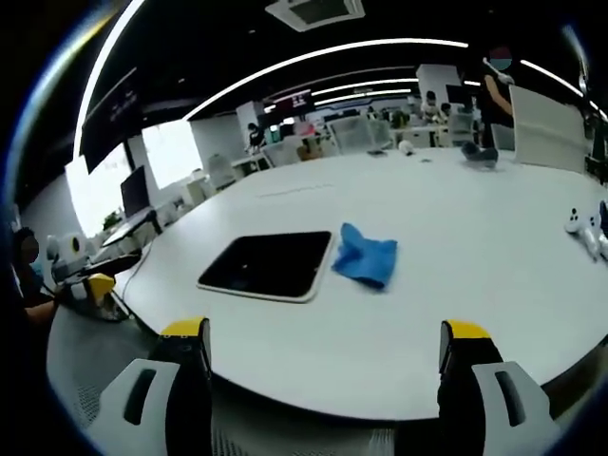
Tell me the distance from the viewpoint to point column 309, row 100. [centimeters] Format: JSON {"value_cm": 253.9}
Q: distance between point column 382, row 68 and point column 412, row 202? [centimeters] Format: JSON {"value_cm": 580.8}
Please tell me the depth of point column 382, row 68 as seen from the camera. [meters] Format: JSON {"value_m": 3.879}
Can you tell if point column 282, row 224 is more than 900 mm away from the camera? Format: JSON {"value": false}
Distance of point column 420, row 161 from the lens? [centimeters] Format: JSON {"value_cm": 71.8}
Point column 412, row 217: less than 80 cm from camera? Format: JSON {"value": true}
